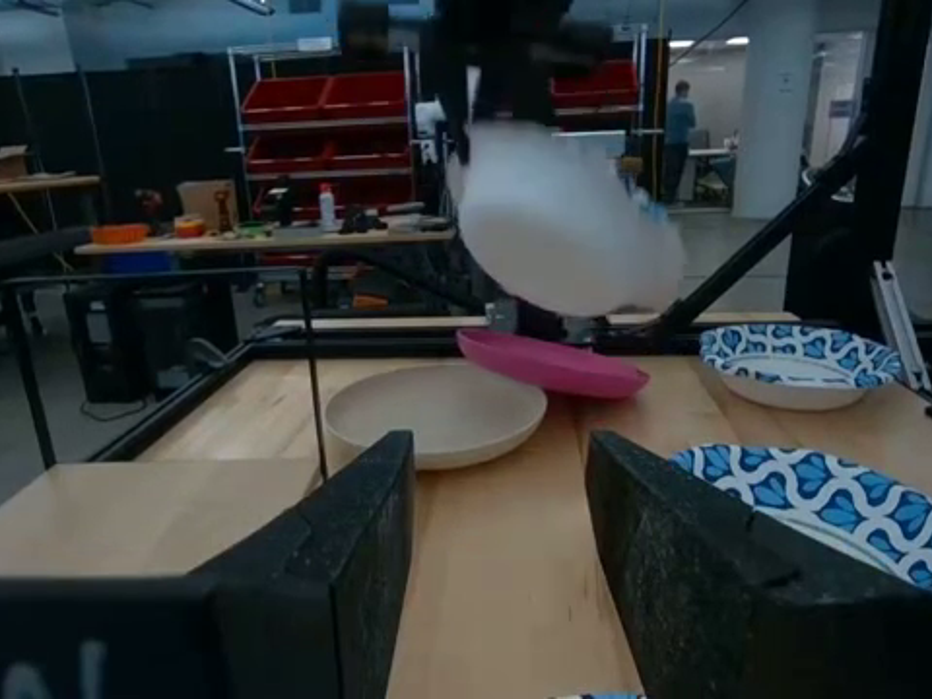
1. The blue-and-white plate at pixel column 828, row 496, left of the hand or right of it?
Right.
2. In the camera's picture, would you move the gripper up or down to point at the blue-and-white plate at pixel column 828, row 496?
Down.
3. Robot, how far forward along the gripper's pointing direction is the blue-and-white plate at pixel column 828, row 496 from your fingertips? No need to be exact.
Approx. 253 mm.
